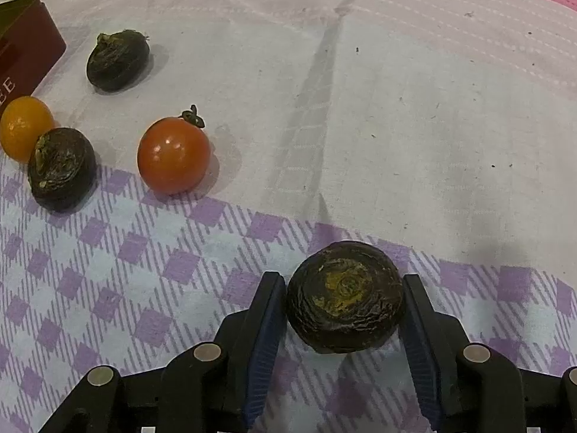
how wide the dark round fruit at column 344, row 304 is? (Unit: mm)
Just about 36 mm.
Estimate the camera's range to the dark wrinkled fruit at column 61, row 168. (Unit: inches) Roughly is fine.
About 5 in.
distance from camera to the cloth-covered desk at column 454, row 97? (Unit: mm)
That's 173 mm.
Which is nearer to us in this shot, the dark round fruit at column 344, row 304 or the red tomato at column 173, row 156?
That's the dark round fruit.
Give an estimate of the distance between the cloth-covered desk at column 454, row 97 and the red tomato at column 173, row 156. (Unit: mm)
134 mm
